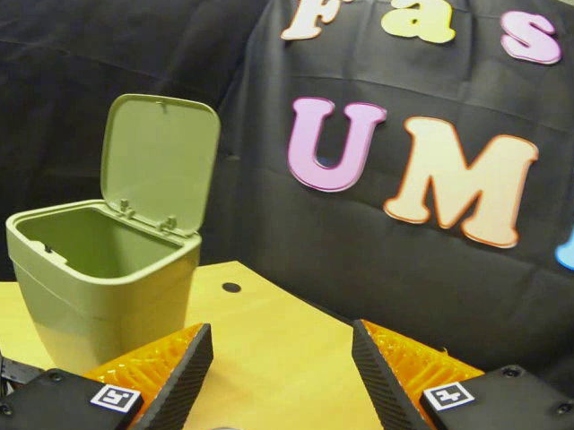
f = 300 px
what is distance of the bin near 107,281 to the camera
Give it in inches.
8.0 in
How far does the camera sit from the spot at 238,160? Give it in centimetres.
102.1 cm
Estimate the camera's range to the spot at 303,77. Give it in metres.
0.861 m
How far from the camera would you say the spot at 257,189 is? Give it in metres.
0.962 m
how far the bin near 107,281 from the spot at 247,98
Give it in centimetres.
94.8 cm
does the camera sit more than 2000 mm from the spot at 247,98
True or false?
false
